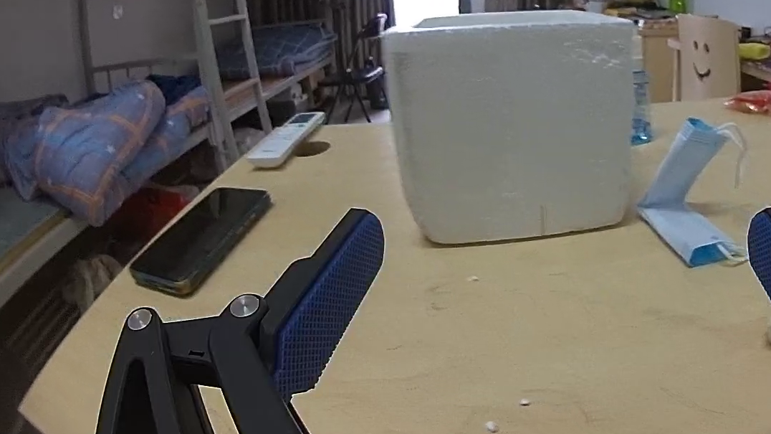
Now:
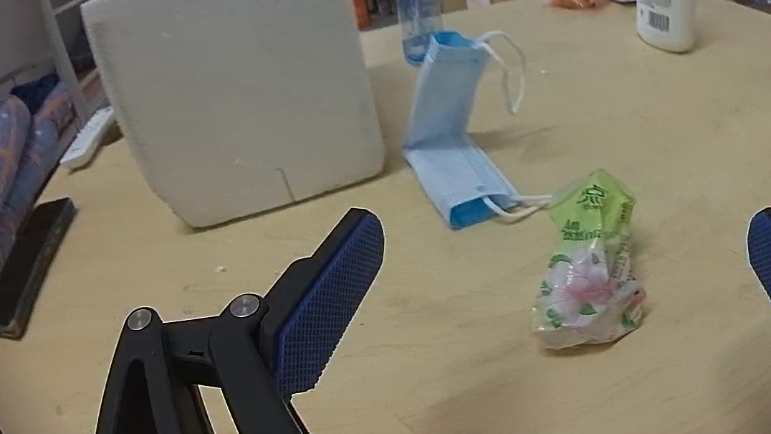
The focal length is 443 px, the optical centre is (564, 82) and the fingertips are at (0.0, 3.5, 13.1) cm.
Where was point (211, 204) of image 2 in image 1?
[464, 226]
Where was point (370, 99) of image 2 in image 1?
[629, 163]
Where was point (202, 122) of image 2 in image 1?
[485, 157]
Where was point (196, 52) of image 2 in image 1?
[498, 99]
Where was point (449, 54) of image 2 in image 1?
[700, 136]
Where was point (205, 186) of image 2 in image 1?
[466, 210]
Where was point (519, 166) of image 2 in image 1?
[733, 228]
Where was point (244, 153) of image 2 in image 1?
[515, 188]
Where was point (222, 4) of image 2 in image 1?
[531, 68]
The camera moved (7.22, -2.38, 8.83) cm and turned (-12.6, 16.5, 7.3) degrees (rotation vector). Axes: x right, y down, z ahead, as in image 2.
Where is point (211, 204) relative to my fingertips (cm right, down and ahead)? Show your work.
Same point in image 1: (464, 226)
Lens distortion: too large to triangulate
Depth by eye ≈ 20.4 cm
Right of the camera ≈ -22.3 cm
Down from the camera ≈ 7.7 cm
Offset = (right, down, depth) - fingertips = (-22.3, 7.7, 20.4) - (0.0, 3.5, 13.1) = (-22.3, 4.2, 7.3) cm
If I closed now, would that point be between the fingertips? no
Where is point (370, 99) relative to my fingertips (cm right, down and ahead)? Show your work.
Same point in image 1: (629, 163)
Lens distortion: too large to triangulate
Depth by eye ≈ 25.0 cm
Right of the camera ≈ -11.7 cm
Down from the camera ≈ 1.0 cm
Offset = (right, down, depth) - fingertips = (-11.7, 1.0, 25.0) - (0.0, 3.5, 13.1) = (-11.7, -2.5, 11.9) cm
If I closed now, would that point be between the fingertips? no
